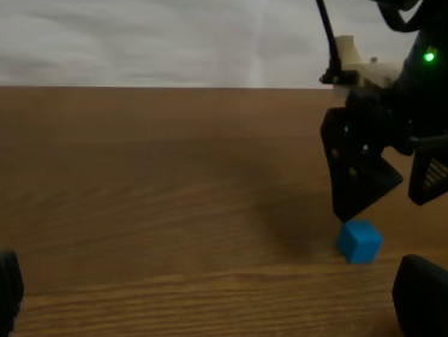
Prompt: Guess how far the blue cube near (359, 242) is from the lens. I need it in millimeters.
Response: 337

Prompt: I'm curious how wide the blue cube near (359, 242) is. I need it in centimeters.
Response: 3.6

